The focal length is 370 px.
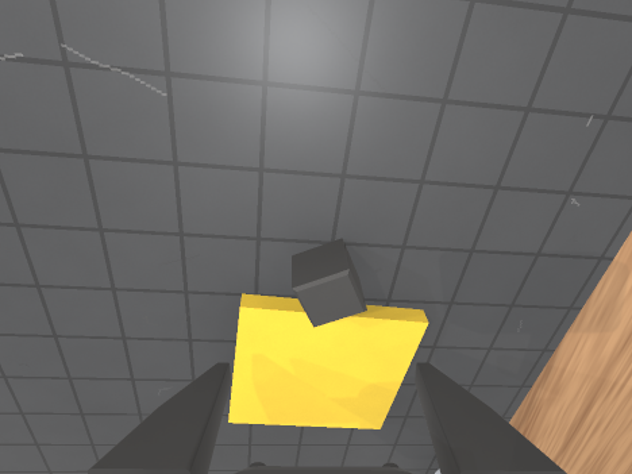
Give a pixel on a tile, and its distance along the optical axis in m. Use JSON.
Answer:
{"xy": [320, 363], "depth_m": 0.182}

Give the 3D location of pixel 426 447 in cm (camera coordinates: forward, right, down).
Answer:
(24.7, 7.0, 13.3)

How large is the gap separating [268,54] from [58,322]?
5.84 inches

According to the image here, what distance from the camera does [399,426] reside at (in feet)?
0.760

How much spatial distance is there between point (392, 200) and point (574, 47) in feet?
0.248

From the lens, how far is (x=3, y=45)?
0.106m

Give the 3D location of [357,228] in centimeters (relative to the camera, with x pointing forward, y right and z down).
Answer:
(15.0, 1.7, -0.4)

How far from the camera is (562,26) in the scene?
113 mm

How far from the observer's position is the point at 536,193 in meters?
0.146

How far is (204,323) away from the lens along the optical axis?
0.571ft

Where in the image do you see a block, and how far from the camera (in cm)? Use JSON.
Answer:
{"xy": [327, 282], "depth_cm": 13.6}

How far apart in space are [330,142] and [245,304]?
0.078 metres

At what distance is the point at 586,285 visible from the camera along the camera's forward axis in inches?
6.93

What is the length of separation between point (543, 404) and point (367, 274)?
0.512ft

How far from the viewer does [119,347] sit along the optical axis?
179 mm

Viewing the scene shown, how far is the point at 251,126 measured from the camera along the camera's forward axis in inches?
4.88
